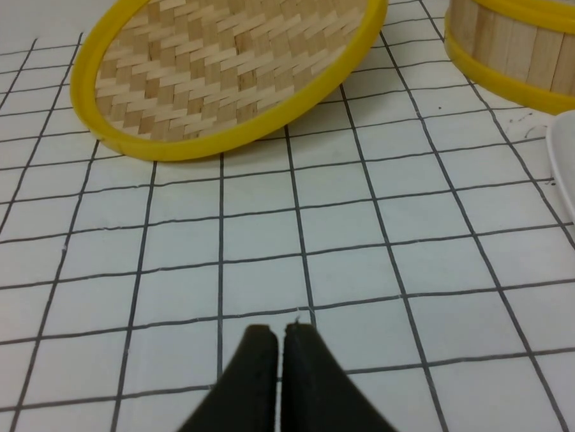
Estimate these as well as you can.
the checked cloth near (x=16, y=273) depth (from camera) = 33 centimetres
the point at (x=533, y=318) depth (from camera) = 28 centimetres
Euclidean the checked cloth near (x=16, y=273)–the point at (x=300, y=71) = 23 centimetres
measured distance the point at (x=324, y=339) to the point at (x=379, y=426) = 21 centimetres
direct distance the point at (x=281, y=50)–the point at (x=465, y=421) = 31 centimetres
the point at (x=201, y=184) distance from viewpoint = 38 centimetres
